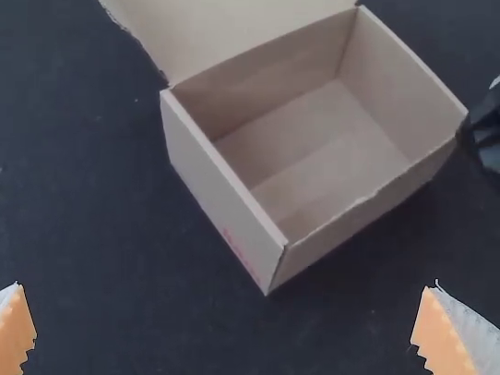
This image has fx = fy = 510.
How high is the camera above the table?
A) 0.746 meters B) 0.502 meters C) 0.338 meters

C

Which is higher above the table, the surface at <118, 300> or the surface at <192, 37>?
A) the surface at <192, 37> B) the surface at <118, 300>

A

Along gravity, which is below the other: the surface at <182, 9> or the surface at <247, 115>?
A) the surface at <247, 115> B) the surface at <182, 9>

A

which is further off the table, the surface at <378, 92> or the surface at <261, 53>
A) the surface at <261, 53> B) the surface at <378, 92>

A

